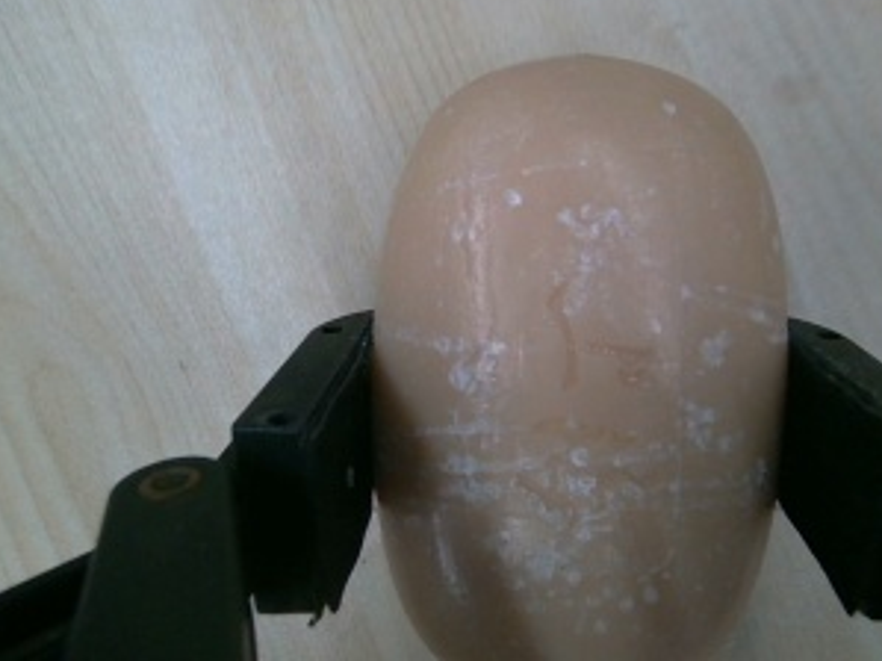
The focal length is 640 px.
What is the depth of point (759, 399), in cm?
7.7
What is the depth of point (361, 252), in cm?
11.5
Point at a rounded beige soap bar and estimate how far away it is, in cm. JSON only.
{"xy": [579, 358], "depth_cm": 7.0}
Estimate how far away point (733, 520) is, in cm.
7.5
